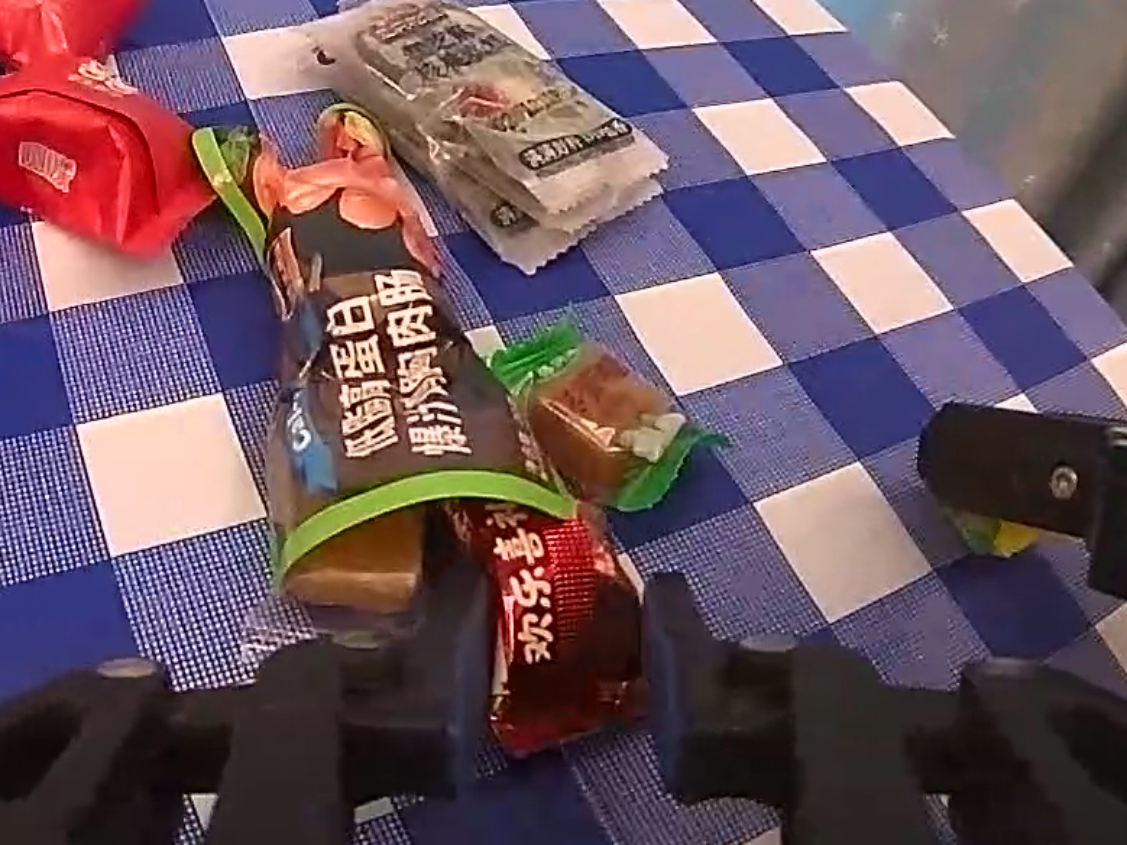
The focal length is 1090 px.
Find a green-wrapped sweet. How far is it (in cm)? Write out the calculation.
Location: (601, 420)
Edges: (504, 345), (671, 488)
Span in pixels = √((671 - 504)² + (488 - 345)²) = 220 px
True span ≈ 3.9 cm
Depth = focal length × true span / span in pixels = 1090 × 3.9 / 220 = 19.3 cm
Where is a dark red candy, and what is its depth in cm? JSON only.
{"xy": [562, 640], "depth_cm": 14.0}
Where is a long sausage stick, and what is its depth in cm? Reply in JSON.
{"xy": [369, 371], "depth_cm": 17.0}
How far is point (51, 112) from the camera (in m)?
0.191
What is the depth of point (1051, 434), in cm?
15.3
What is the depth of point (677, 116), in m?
0.279
